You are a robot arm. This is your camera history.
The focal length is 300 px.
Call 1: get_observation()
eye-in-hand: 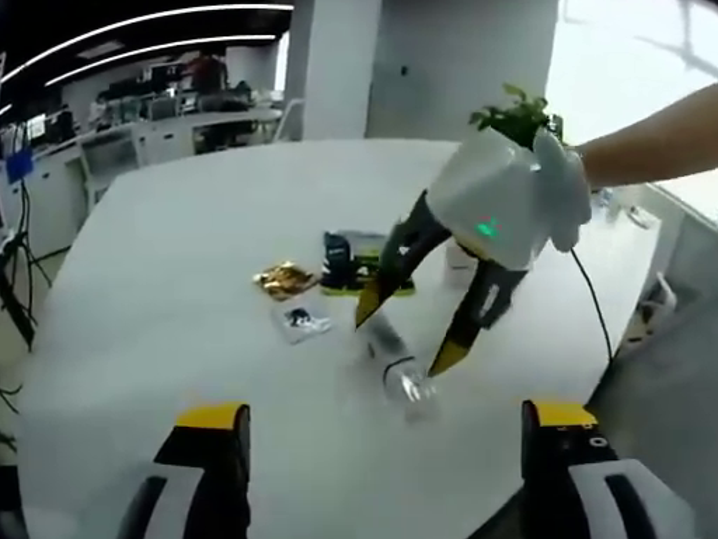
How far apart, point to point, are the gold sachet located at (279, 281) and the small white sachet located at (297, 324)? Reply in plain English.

8.1 cm or so.

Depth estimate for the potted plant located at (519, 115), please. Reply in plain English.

82.4 cm or so.

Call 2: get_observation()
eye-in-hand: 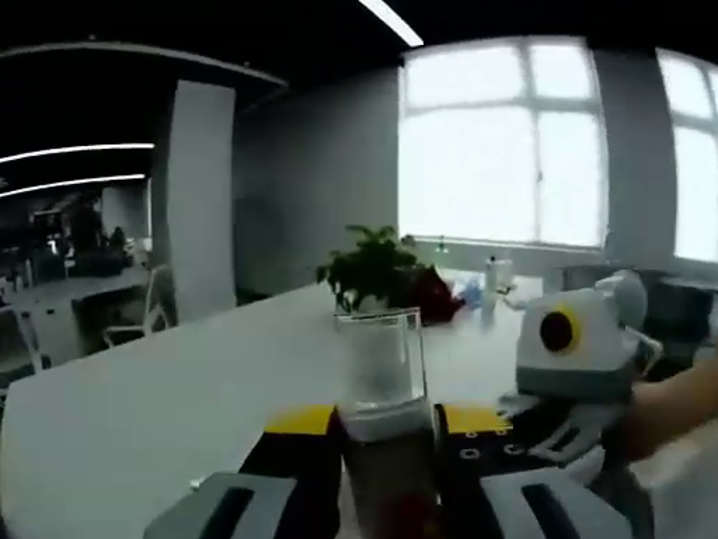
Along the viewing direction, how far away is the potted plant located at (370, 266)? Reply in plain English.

Estimated at 101.5 cm.

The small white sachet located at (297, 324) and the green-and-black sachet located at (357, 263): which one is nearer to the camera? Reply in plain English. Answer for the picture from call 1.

Looks like the small white sachet.

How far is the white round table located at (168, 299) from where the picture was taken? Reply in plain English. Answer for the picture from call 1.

The white round table located at (168, 299) sits about 31.9 cm away.

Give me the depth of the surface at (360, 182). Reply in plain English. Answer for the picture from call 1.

Somewhere near 70.3 cm.

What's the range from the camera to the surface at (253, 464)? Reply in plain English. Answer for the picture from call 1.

About 18.1 cm from the camera.

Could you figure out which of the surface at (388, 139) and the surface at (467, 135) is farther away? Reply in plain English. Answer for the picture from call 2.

I think the surface at (388, 139).

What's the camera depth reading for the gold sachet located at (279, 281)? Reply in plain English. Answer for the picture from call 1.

Approximately 36.6 cm.

